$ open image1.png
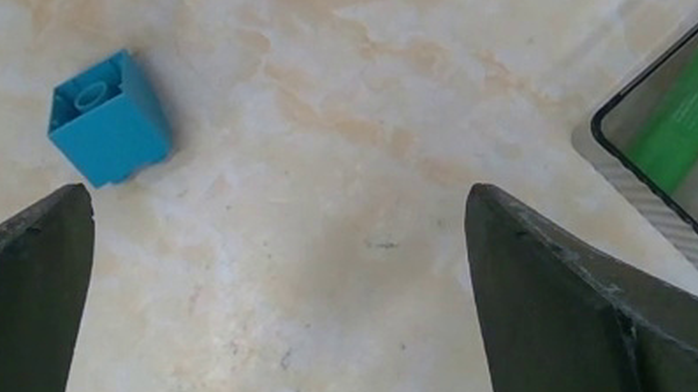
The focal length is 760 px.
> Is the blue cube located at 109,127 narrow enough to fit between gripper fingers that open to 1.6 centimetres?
no
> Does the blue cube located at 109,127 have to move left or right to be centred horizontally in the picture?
right
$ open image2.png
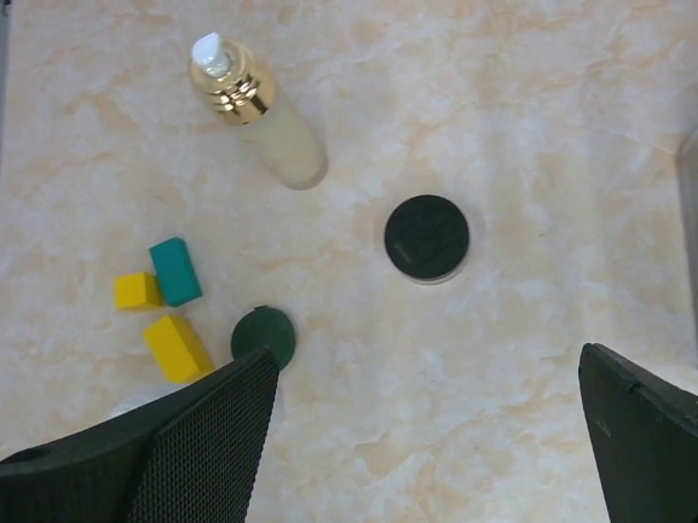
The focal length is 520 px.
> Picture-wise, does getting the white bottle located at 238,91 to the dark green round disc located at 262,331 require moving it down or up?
down
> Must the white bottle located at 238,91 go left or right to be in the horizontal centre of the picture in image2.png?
right
